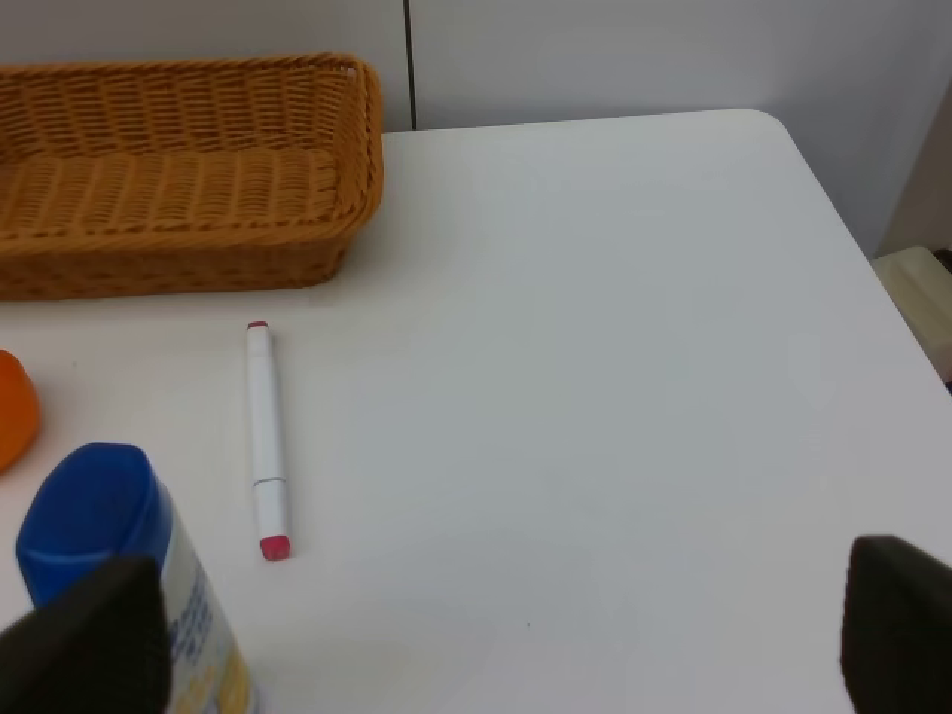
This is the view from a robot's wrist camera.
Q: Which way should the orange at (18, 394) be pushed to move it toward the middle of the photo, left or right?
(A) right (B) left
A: (A) right
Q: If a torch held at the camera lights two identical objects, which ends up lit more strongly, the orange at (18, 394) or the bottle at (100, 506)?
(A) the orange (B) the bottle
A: (B) the bottle
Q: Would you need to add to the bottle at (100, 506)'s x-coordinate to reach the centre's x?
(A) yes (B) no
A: (A) yes
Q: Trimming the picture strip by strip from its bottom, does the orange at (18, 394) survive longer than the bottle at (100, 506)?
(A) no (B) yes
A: (B) yes
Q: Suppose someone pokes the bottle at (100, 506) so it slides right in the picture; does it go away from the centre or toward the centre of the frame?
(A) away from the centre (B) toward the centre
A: (B) toward the centre
